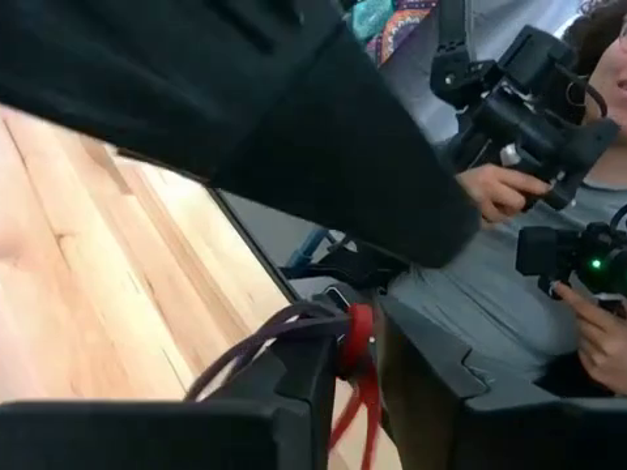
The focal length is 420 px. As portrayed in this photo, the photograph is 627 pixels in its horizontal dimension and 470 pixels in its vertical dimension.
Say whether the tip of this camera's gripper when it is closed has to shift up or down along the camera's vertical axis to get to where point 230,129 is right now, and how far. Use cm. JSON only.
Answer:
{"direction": "up", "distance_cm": 3.4}

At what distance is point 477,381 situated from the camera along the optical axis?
0.06m

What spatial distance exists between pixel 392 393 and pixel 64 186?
372 mm

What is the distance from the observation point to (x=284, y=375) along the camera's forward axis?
0.07 m

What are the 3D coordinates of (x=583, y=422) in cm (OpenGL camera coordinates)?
(2.2, -1.6, -3.4)

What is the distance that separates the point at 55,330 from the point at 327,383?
10.36 inches

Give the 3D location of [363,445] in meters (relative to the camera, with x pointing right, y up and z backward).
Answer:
(0.042, -0.175, -0.347)

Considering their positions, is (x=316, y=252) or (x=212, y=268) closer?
(x=212, y=268)

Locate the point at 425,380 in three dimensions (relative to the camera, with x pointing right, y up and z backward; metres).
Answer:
(0.018, -0.024, -0.069)

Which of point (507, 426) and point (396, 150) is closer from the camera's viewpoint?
point (507, 426)

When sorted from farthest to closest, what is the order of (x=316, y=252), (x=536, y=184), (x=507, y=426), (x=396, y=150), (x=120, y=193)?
1. (x=316, y=252)
2. (x=120, y=193)
3. (x=536, y=184)
4. (x=396, y=150)
5. (x=507, y=426)

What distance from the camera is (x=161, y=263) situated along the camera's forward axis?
1.211ft

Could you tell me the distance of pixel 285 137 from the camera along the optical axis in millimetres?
58

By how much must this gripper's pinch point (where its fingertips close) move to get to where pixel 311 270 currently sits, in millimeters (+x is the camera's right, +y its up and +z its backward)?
(-15, -56, -785)

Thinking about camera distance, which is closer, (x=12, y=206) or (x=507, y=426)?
(x=507, y=426)

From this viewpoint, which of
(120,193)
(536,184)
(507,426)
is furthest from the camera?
(120,193)

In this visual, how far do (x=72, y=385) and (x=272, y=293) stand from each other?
205 millimetres

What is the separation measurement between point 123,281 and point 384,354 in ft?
0.95

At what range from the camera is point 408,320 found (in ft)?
0.29

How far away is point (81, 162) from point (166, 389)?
242 millimetres

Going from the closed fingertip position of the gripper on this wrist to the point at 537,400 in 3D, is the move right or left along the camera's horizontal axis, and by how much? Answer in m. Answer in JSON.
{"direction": "right", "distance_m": 0.018}

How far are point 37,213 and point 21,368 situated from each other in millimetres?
136

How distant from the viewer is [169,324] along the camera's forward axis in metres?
0.33

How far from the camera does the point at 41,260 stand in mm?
301

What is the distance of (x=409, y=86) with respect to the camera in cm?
212.3

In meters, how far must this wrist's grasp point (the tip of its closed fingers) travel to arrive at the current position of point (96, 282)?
0.27

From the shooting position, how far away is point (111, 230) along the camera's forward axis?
362 millimetres
